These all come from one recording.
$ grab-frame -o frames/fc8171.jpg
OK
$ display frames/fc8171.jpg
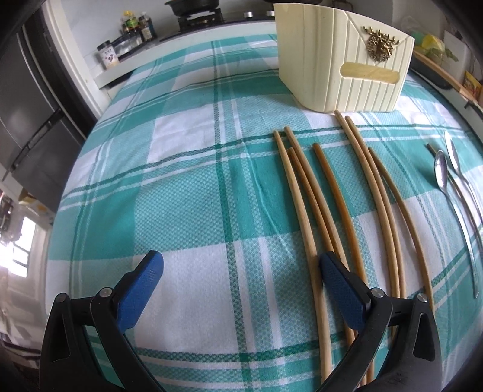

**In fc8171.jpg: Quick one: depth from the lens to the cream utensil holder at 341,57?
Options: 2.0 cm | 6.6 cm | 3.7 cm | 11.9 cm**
11.9 cm

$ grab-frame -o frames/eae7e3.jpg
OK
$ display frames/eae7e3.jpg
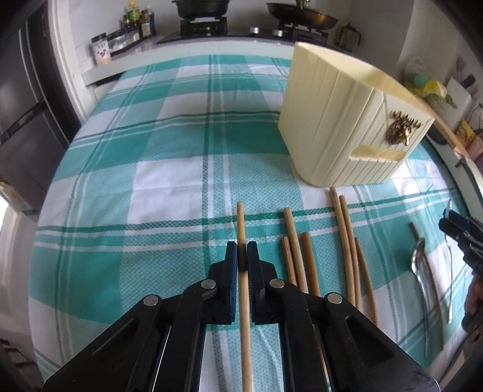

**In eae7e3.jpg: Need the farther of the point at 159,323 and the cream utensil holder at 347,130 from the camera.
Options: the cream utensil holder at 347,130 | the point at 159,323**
the cream utensil holder at 347,130

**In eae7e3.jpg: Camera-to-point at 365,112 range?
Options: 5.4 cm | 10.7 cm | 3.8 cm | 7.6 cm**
10.7 cm

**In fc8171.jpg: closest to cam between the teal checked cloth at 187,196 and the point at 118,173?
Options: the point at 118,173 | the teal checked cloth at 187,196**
the teal checked cloth at 187,196

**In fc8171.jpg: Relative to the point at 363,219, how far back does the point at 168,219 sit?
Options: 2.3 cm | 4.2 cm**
2.3 cm

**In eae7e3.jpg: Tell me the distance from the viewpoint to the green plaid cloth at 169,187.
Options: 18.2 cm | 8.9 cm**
18.2 cm

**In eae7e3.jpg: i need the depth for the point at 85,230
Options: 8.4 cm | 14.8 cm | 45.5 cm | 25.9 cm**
14.8 cm

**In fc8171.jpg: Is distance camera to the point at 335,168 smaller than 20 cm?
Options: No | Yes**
Yes

